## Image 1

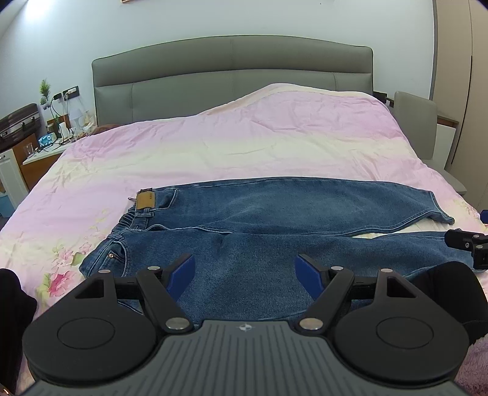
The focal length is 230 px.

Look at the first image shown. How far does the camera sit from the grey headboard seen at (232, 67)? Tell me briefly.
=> About 118.8 cm from the camera.
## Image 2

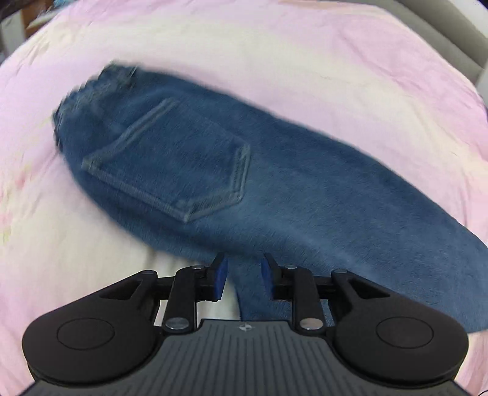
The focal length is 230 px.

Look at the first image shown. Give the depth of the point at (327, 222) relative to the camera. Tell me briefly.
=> About 47.6 cm from the camera.
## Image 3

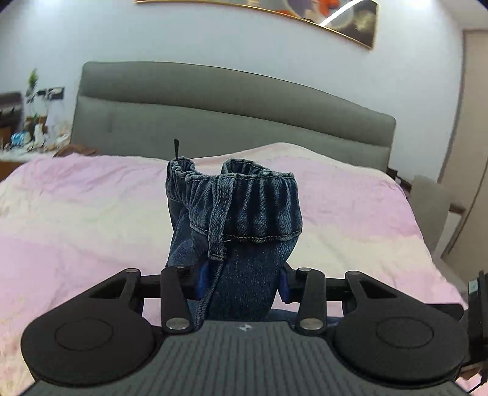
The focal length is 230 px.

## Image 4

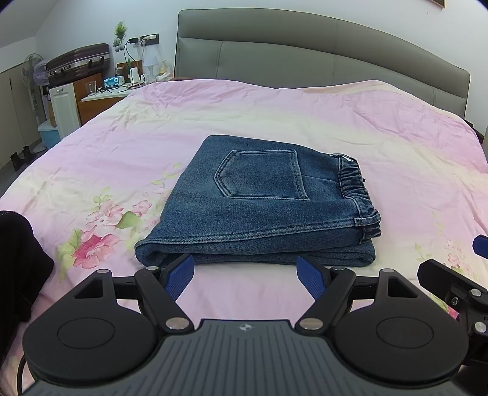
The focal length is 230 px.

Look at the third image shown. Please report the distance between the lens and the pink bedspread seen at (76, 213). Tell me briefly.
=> 44.5 cm.
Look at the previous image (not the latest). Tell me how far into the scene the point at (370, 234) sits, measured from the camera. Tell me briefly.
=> 66.7 cm, roughly.
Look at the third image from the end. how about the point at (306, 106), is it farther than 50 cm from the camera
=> No
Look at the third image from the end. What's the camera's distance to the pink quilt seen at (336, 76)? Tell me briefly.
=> Around 40.6 cm.
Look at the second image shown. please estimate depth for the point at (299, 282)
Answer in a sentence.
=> It's about 8.8 cm away.
